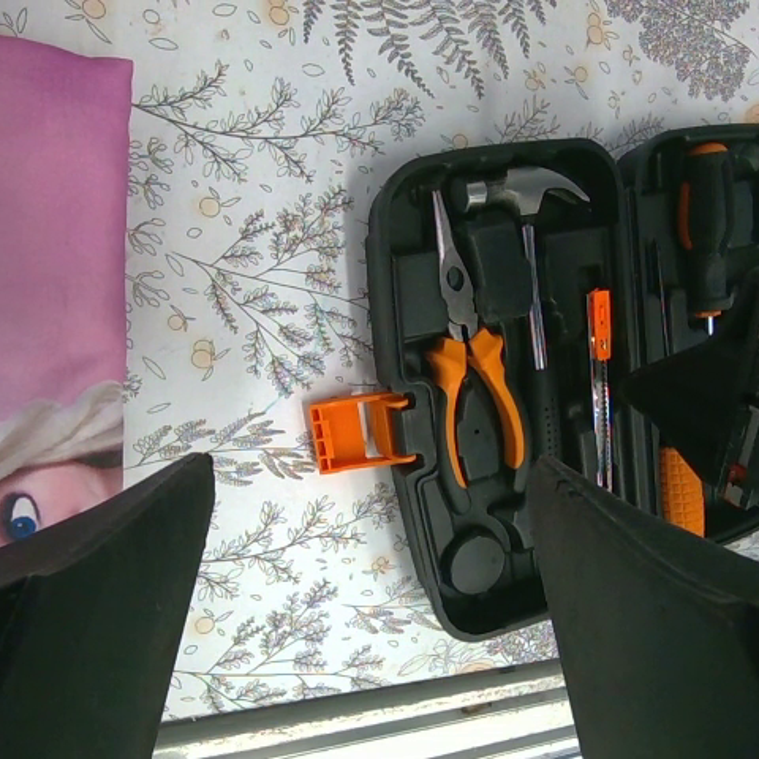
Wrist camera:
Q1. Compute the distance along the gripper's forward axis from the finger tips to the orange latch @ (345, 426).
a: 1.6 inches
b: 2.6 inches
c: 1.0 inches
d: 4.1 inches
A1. d

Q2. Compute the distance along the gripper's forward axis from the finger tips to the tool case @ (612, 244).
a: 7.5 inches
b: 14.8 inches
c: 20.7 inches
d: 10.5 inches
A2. a

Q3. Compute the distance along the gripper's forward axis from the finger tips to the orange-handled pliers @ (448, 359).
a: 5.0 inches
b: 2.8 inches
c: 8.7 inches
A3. a

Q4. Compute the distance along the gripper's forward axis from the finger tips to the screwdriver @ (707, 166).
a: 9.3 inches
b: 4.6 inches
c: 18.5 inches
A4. a

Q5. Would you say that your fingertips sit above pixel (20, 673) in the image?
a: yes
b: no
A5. a

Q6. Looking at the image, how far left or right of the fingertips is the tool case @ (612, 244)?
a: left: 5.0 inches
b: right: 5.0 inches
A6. b

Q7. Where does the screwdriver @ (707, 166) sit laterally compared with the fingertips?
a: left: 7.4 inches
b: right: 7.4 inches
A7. b

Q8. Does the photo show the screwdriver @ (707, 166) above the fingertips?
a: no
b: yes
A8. b

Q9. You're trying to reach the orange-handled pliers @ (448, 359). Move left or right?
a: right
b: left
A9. a

